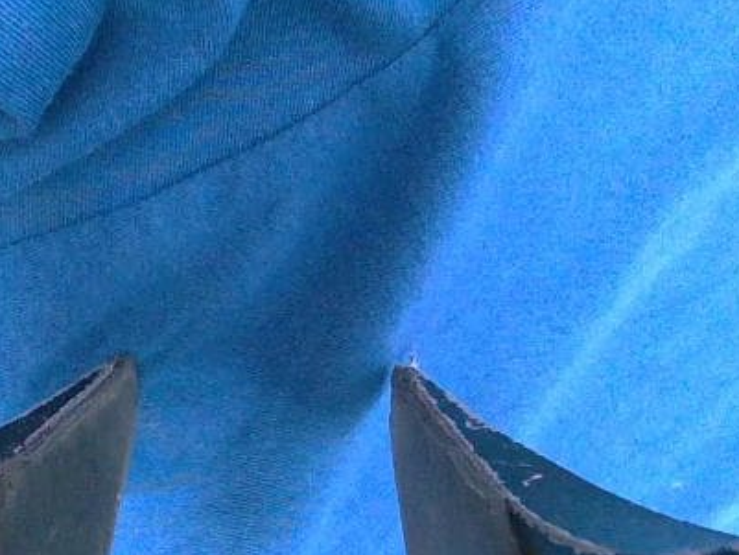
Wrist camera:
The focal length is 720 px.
Measure the straight-line distance from the point at (312, 329) to the point at (303, 419). (in cm) A rough figure will do. Number only.
2

I'm trying to figure out how much farther back the point at (312, 329) is than the point at (45, 461). Any idea (cm)? A rough figure will do. Number only.
6

I'm trying to figure out if the point at (82, 458) or the point at (660, 388) is closer to the camera. Which?
point at (82, 458)

Estimate the camera's range to the point at (48, 10). (in cm) A rough figure will do. Number only.
10

Need the farther of the point at (303, 419) and the point at (638, 415) from the camera.
point at (638, 415)

